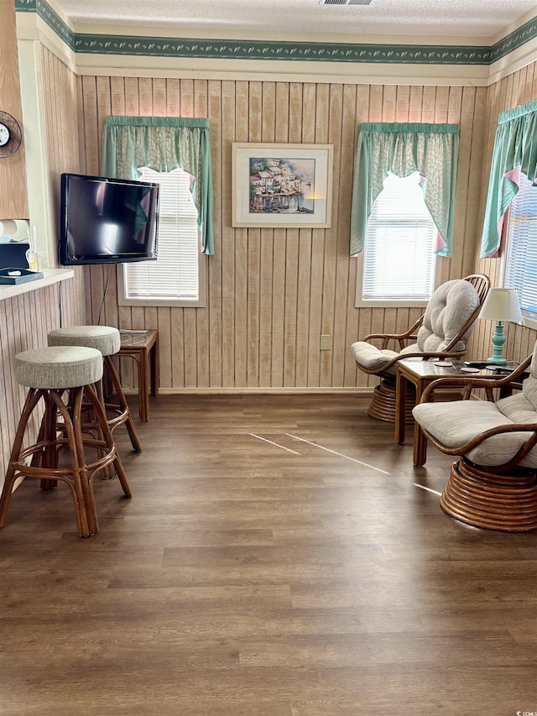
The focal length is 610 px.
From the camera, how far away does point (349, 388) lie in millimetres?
5336

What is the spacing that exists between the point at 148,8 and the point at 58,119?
39.7 inches

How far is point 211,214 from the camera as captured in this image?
16.0 feet

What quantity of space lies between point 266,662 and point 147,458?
196 centimetres

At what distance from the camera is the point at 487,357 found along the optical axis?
4879 mm

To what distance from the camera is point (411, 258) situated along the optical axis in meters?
5.18

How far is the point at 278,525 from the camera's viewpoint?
2939 millimetres

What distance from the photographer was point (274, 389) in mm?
5301

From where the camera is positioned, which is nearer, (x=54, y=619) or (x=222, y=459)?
(x=54, y=619)

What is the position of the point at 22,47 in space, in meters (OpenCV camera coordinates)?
(-1.54, -1.94, 3.79)

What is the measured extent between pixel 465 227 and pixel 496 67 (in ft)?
4.04

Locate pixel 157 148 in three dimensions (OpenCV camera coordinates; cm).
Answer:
(-88, -166, 480)

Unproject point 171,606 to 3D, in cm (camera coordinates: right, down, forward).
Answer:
(-37, 94, 230)

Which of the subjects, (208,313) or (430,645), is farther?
(208,313)

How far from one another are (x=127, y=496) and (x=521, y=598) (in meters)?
1.95

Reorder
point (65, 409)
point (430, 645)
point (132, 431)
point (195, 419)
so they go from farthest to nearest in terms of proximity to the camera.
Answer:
point (195, 419) > point (132, 431) > point (65, 409) > point (430, 645)

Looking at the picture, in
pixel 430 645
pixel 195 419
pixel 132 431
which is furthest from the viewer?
pixel 195 419

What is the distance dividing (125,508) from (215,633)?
112 centimetres

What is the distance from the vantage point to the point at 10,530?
2869 millimetres

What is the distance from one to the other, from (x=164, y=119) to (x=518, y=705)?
443cm

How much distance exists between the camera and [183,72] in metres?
4.74

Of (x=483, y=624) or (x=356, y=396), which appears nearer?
(x=483, y=624)

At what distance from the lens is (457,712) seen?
1812 millimetres
